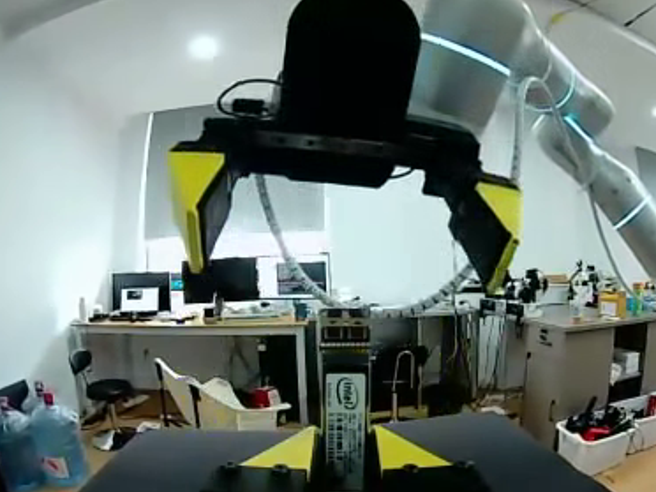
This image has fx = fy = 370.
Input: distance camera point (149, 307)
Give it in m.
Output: 2.673
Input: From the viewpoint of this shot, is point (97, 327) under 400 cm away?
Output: Yes.
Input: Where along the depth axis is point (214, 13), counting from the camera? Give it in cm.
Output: 180.9
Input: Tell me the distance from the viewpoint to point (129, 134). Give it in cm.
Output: 310.6
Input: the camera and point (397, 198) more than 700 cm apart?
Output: No.
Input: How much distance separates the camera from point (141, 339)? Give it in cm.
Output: 286.9
